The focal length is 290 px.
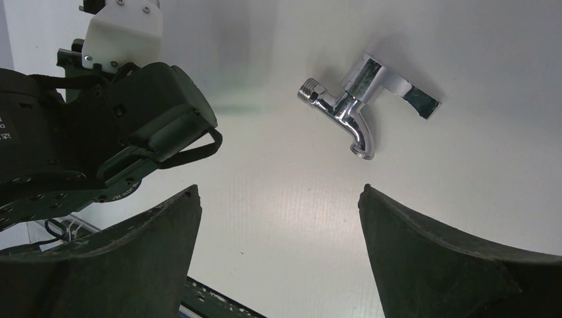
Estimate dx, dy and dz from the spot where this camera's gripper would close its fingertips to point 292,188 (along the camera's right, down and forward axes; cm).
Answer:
(1.0, 1.1, 12.4)

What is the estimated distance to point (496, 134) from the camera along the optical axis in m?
0.185

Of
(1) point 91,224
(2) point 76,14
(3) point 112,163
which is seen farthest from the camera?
(1) point 91,224

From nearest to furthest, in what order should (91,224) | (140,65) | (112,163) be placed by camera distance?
(112,163) → (140,65) → (91,224)

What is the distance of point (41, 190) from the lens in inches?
5.70

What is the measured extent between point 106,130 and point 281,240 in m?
0.187

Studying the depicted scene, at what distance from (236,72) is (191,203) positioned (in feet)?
0.614

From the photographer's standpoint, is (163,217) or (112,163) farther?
(112,163)

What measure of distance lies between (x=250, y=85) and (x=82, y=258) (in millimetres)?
236

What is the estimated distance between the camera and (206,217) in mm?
345

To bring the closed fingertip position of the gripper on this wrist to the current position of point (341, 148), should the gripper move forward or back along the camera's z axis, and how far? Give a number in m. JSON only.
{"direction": "forward", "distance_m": 0.092}

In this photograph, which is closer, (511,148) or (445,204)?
(511,148)

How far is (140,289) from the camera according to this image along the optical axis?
85 millimetres

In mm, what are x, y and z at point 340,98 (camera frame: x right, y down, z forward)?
(43, -45, 213)

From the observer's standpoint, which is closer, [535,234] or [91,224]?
[535,234]

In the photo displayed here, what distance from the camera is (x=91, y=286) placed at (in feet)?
0.206

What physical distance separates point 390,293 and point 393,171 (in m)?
0.130

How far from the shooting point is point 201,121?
0.196 m

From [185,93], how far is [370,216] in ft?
0.434

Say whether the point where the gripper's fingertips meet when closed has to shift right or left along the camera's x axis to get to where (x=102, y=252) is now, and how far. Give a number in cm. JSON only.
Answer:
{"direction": "left", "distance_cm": 4.2}

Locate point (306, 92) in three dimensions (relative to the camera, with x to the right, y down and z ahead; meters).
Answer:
(0.018, -0.052, 0.223)

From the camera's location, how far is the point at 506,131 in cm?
18.1

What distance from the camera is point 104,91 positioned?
17.7cm

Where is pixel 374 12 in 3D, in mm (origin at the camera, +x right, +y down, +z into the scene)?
(67, -108, 210)

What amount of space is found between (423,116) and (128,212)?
425mm

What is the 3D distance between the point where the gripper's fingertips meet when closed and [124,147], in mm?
102

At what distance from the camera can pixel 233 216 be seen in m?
0.321
